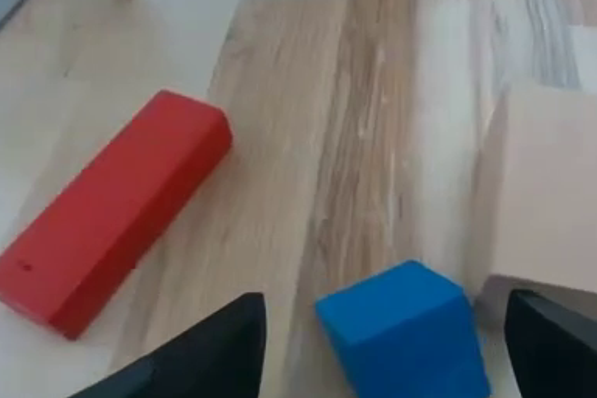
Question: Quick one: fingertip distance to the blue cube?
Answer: 0.3 inches.

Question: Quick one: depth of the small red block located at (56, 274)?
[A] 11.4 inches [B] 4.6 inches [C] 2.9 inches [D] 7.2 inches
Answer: [B]

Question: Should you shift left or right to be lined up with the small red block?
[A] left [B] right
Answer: [A]

